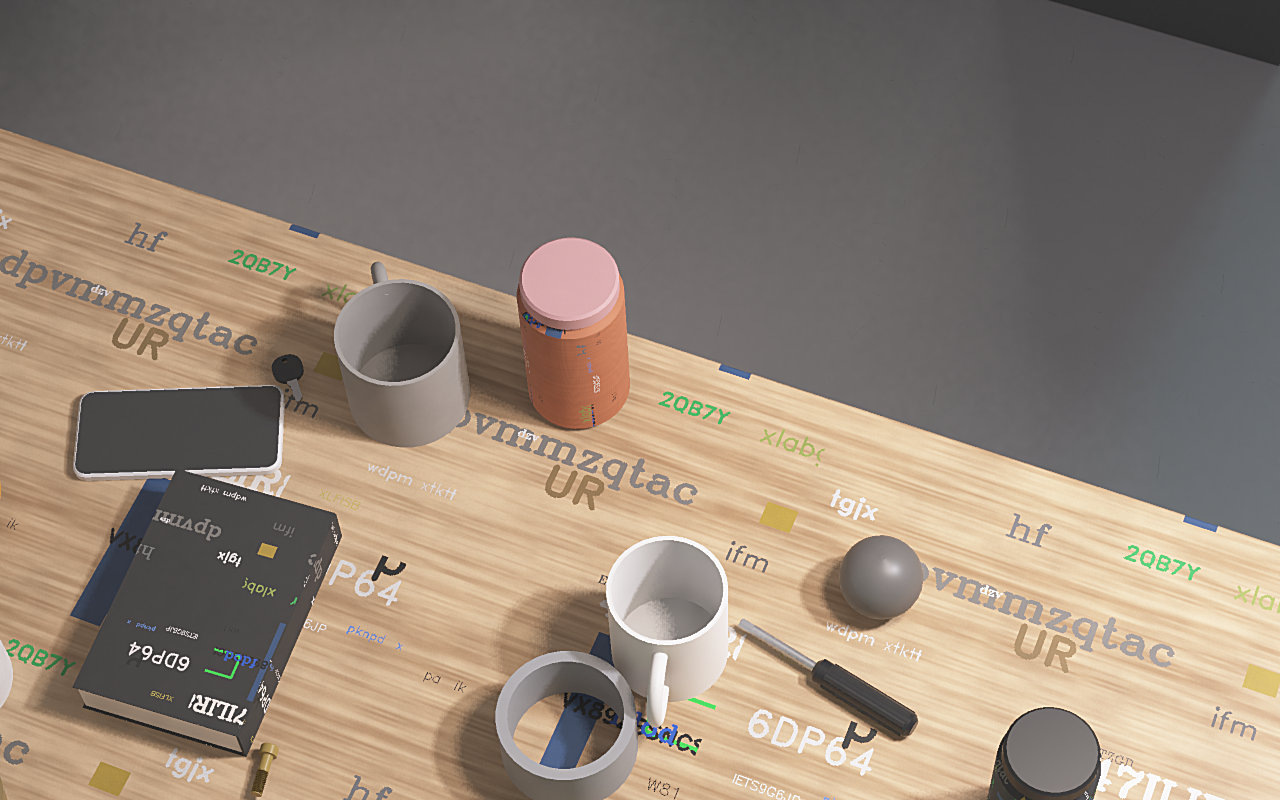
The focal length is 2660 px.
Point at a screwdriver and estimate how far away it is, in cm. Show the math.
Pixel: (846, 686)
Endpoints: (740, 621), (914, 728)
Size in the image = √((914 − 740)² + (728 − 621)²) = 204 px
Real size ≈ 13.9 cm
Depth = focal length × real size ÷ size in the image = 2660 × 13.9 ÷ 204 = 181.2 cm
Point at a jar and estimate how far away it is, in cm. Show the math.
Pixel: (574, 333)
Endpoints: (521, 336), (626, 329)
Size in the image = √((626 − 521)² + (336 − 329)²) = 105 px
Real size ≈ 7.1 cm
Depth = focal length × real size ÷ size in the image = 2660 × 7.1 ÷ 105 = 179.9 cm
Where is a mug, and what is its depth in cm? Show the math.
Pixel: (399, 350)
Endpoints: (385, 269), (417, 446)
Size in the image = √((417 − 385)² + (446 − 269)²) = 180 px
Real size ≈ 12.7 cm
Depth = focal length × real size ÷ size in the image = 2660 × 12.7 ÷ 180 = 187.7 cm
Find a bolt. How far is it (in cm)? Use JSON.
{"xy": [264, 767], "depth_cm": 174.9}
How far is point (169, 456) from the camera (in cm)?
187.5
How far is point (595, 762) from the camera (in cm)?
170.2
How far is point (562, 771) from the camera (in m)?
1.700
